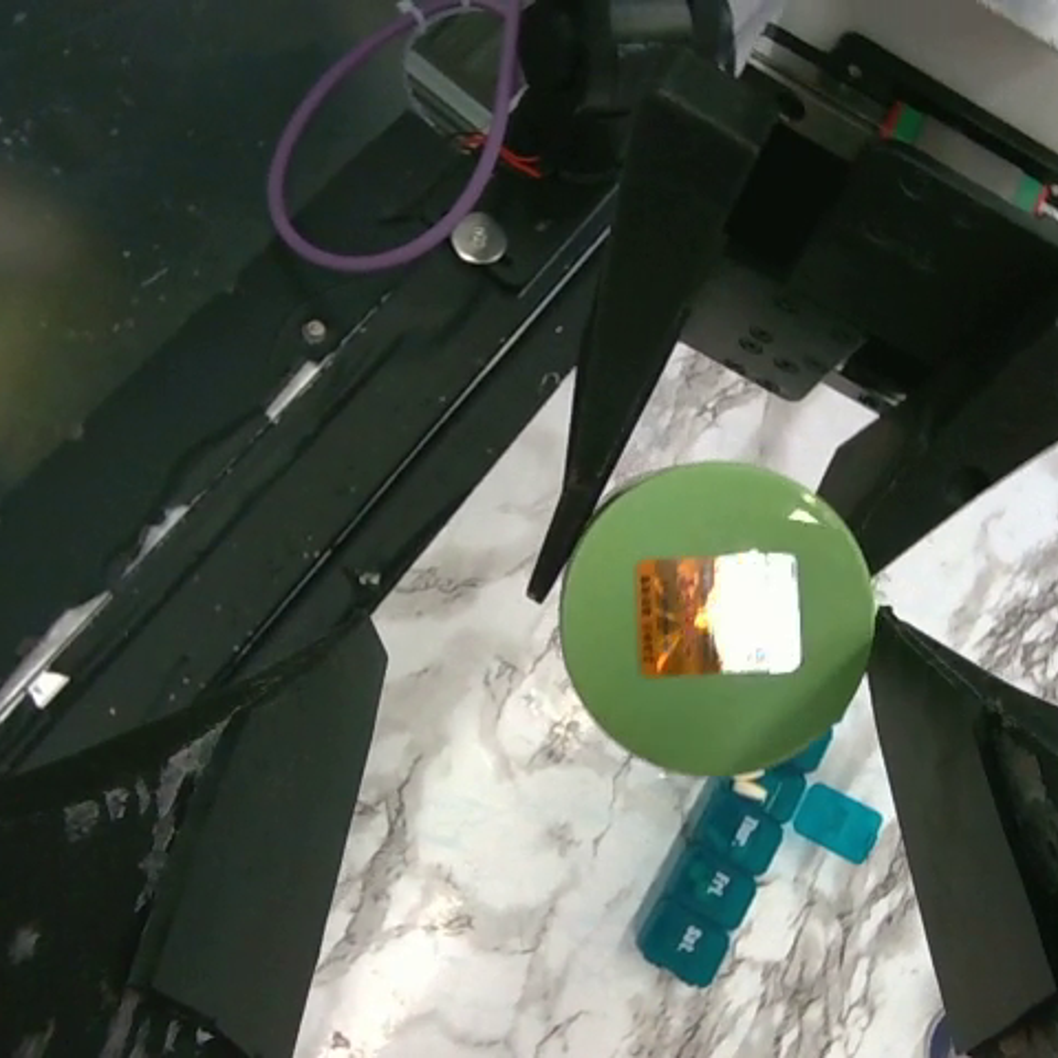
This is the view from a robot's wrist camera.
- the green cap grasp width: 5 cm.
